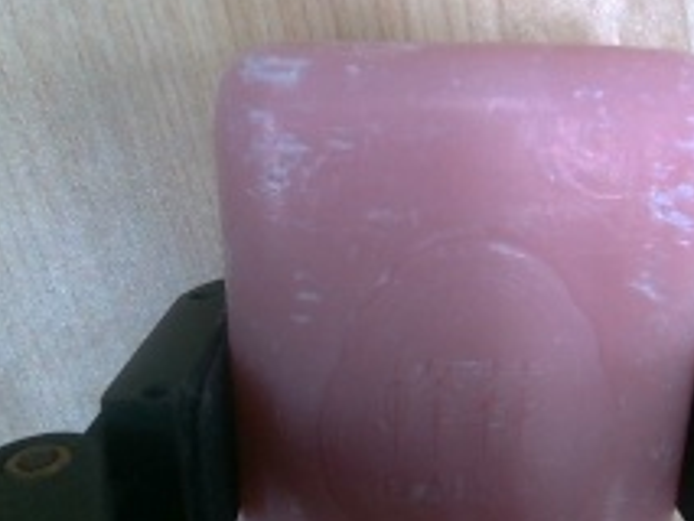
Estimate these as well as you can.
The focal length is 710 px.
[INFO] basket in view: No
[INFO] depth reading for the pink soap bar located at (467, 356): 7.5 cm
[INFO] measured depth of pixel (239, 431): 8.5 cm
[INFO] depth at pixel (578, 258): 7.2 cm
